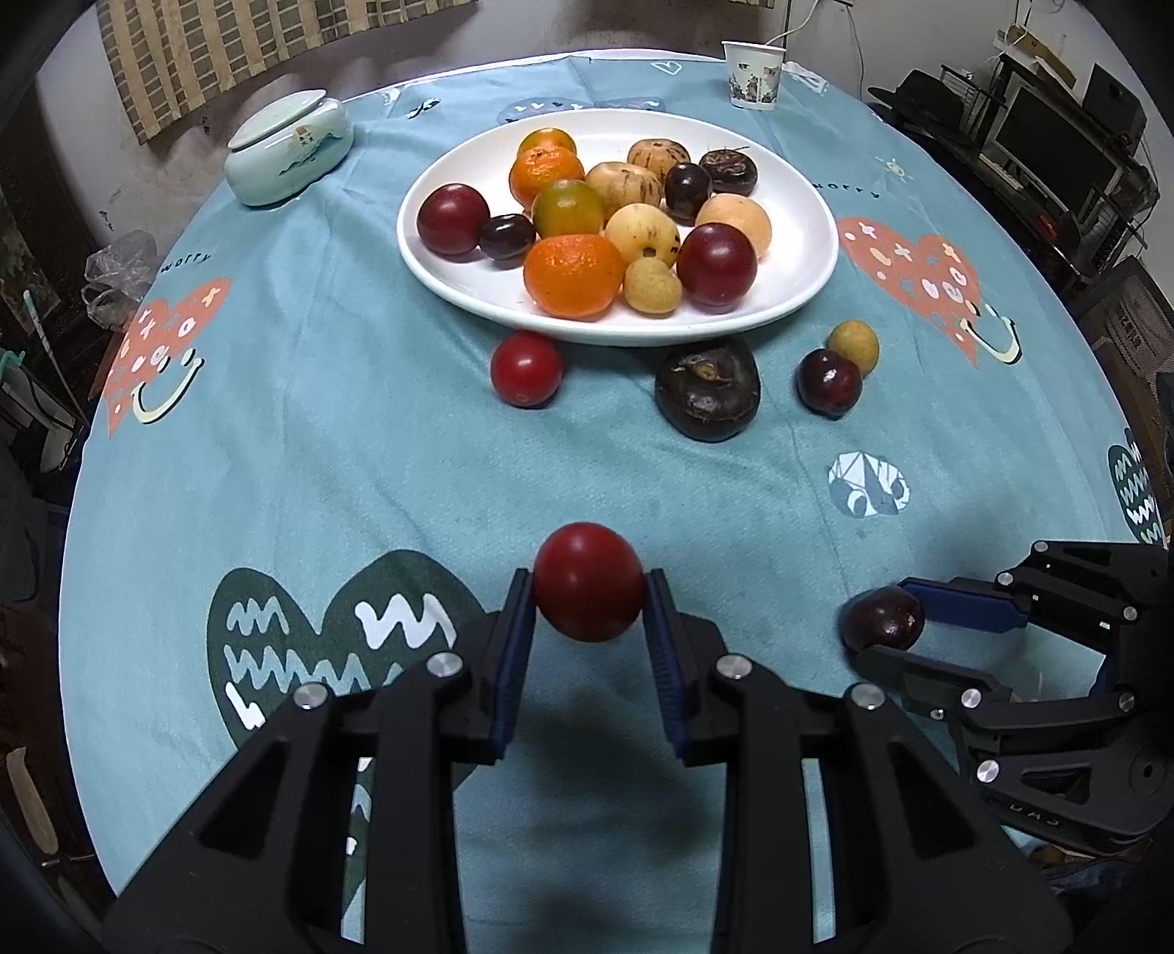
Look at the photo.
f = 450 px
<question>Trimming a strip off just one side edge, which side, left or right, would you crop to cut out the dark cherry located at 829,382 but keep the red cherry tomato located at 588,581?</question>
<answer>right</answer>
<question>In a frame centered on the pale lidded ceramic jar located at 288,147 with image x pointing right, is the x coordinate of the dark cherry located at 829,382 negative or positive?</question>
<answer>positive</answer>
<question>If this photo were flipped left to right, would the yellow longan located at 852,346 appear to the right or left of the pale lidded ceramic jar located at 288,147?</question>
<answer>left</answer>
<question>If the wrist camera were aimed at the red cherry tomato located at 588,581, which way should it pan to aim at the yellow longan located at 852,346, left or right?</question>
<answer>right</answer>
